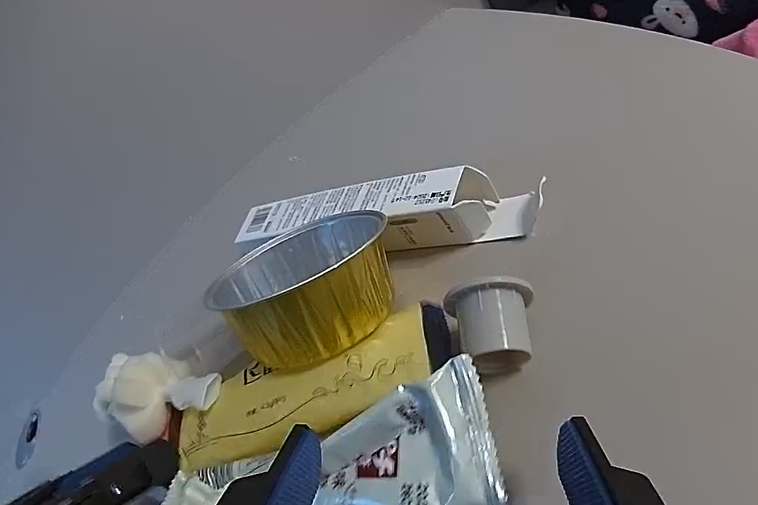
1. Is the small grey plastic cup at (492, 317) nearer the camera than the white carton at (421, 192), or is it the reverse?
The small grey plastic cup is closer to the camera.
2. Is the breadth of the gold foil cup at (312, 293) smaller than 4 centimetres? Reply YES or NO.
NO
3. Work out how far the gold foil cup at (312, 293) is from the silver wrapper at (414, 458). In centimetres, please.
approx 6.8 centimetres
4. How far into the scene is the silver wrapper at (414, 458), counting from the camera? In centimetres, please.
The depth is 14.4 centimetres.
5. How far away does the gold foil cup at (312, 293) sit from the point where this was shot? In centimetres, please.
Around 16.8 centimetres.
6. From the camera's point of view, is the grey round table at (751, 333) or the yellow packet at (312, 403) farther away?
The yellow packet, it's more distant.
